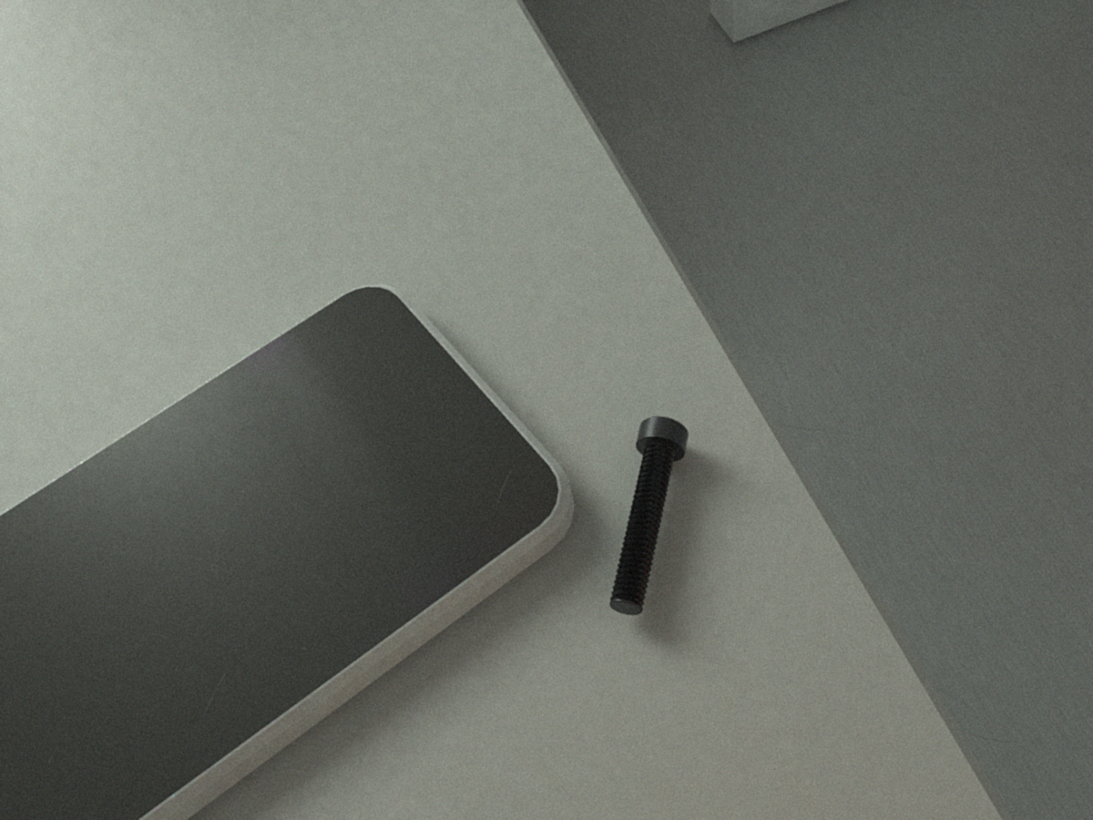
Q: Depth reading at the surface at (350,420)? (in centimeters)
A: 21.0
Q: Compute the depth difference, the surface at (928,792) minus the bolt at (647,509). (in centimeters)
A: -2.6
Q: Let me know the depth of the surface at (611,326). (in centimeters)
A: 22.2
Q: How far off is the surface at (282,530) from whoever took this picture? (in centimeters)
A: 19.8
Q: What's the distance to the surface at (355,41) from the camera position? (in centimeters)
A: 28.9
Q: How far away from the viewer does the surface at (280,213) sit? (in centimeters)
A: 25.7
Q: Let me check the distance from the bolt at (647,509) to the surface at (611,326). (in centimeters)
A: 4.8
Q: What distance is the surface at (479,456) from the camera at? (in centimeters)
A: 20.0
